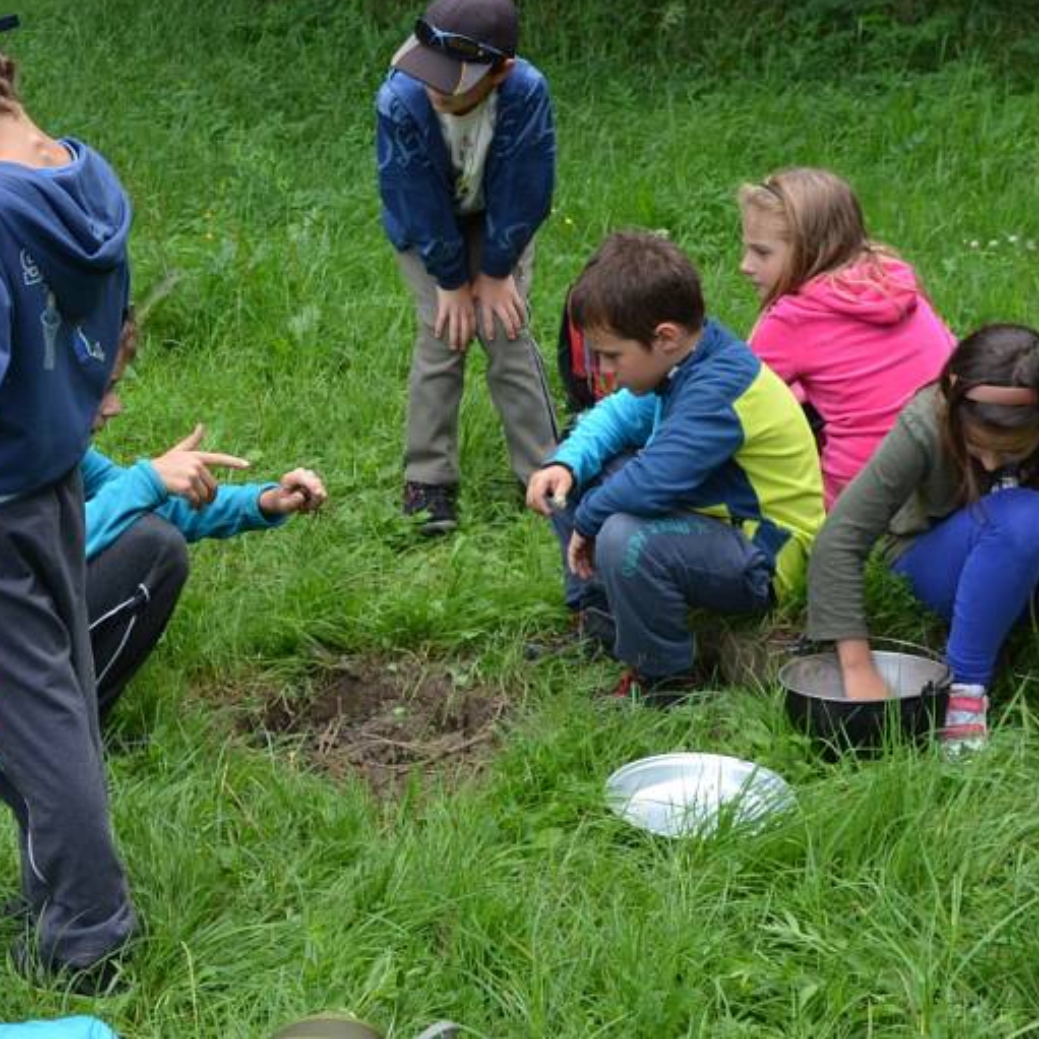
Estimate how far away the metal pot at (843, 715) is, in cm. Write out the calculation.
Endpoints: (783, 704), (946, 691)
Actual size ≈ 31.9 cm
Apparent size = √((946 - 783)² + (704 - 691)²) = 164 px
Focal length ≈ 1830 px
Depth = focal length × actual size / apparent size = 1830 × 31.9 / 164 = 356.0 cm
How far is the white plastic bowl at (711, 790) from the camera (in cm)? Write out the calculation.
Endpoints: (605, 795), (792, 795)
Actual size ≈ 35.1 cm
Apparent size = 792 - 605 = 187 px
Depth = focal length × actual size / apparent size = 1830 × 35.1 / 187 = 343.5 cm
